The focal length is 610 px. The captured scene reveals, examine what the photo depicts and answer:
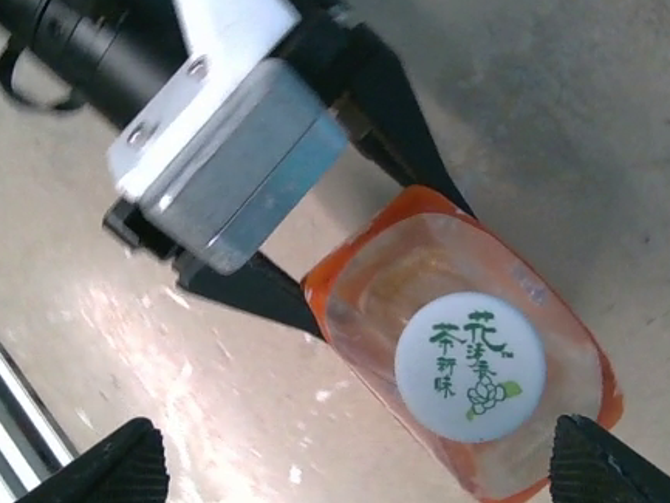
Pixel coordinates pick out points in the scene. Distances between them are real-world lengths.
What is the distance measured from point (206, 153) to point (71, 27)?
3.68 inches

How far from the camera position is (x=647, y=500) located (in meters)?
0.065

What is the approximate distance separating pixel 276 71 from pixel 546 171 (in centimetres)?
23.7

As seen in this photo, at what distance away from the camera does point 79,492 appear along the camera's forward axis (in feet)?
0.228

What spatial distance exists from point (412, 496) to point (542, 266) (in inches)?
5.42

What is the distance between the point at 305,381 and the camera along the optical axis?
0.329 m

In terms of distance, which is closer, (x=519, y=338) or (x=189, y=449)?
(x=519, y=338)

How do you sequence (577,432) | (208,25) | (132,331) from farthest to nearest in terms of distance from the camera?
(132,331)
(208,25)
(577,432)

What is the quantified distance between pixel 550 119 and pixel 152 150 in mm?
257

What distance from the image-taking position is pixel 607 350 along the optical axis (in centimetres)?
31.0

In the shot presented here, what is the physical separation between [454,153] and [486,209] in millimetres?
36

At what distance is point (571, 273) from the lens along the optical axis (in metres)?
0.316

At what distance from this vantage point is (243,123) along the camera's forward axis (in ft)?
0.401

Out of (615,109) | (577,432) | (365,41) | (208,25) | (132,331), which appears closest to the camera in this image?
(577,432)

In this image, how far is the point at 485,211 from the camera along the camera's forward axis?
1.069 feet

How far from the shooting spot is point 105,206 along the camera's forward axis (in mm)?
356

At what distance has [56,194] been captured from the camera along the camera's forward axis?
361 mm

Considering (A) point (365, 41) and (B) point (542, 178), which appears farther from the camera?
(B) point (542, 178)

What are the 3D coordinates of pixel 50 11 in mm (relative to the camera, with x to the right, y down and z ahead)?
(-85, -72, 180)

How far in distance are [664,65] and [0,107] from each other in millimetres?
387

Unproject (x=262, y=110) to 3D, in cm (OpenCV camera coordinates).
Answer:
(-1.5, -2.8, 12.3)

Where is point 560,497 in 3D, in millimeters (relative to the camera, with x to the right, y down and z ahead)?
(34, 37, 92)

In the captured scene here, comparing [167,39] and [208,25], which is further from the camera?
[167,39]
